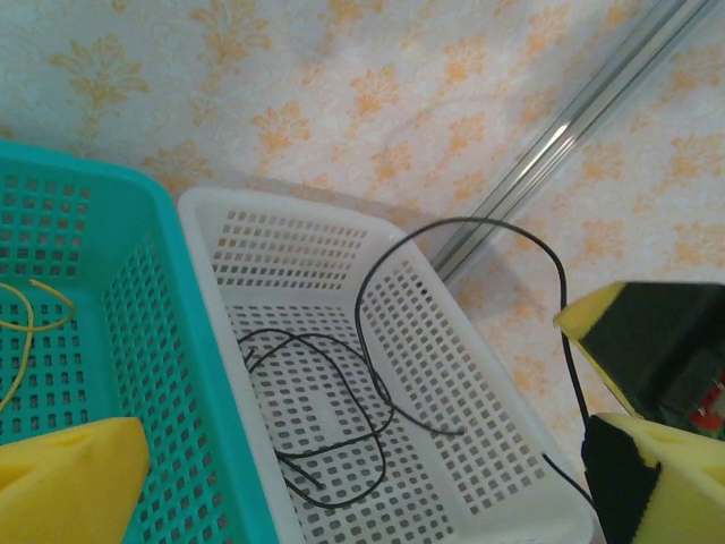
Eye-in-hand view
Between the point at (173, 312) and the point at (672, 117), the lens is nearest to the point at (173, 312).
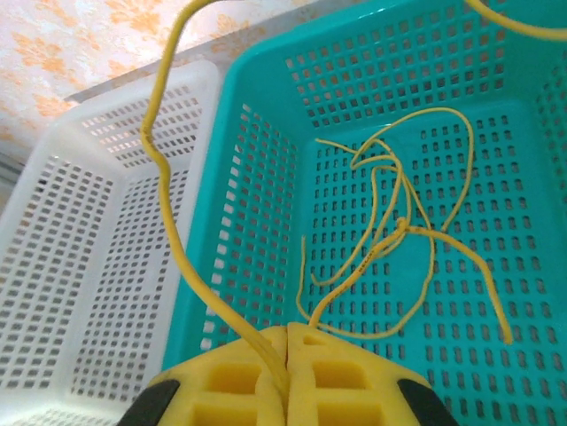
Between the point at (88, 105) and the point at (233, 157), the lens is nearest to the point at (233, 157).
